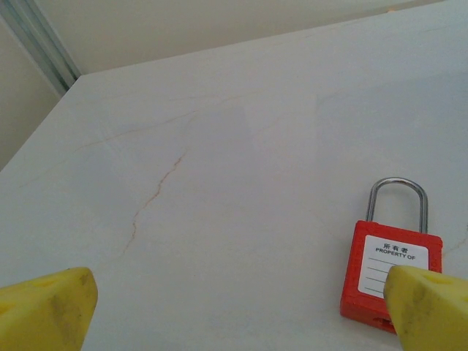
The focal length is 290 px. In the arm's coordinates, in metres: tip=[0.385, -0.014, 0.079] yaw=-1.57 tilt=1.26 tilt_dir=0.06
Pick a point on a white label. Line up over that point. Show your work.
White label: at (384, 254)
Spot straight below the gripper: (264, 342)
Error right in the picture ≈ 0.062 m
Error up in the picture ≈ 0.029 m
Picture right, in the arm's axes = (cos(yaw), sin(yaw)) = (cos(-1.57), sin(-1.57)) = (0.001, -1.000)
Picture up, in the arm's axes = (-sin(yaw), cos(yaw)) = (1.000, 0.001)
Move = error right · picture right + error up · picture up = 0.062 · (0.001, -1.000) + 0.029 · (1.000, 0.001) = (0.029, -0.062) m
Goal = tip + move = (0.385, -0.014) + (0.029, -0.062) = (0.414, -0.076) m
Length of the move = √(0.029² + (-0.062)²) = 0.068 m
Lined up before moving (within 0.02 m)? 0.068 ≥ 0.02, so no
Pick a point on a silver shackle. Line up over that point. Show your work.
Silver shackle: at (387, 180)
Spot straight below the gripper: (264, 342)
Error right in the picture ≈ 0.085 m
Error up in the picture ≈ 0.085 m
Picture right, in the arm's axes = (cos(yaw), sin(yaw)) = (cos(-1.57), sin(-1.57)) = (0.001, -1.000)
Picture up, in the arm's axes = (-sin(yaw), cos(yaw)) = (1.000, 0.001)
Move = error right · picture right + error up · picture up = 0.085 · (0.001, -1.000) + 0.085 · (1.000, 0.001) = (0.085, -0.085) m
Goal = tip + move = (0.385, -0.014) + (0.085, -0.085) = (0.470, -0.099) m
Length of the move = √(0.085² + (-0.085)²) = 0.120 m
Lined up before moving (within 0.02 m)? 0.120 ≥ 0.02, so no
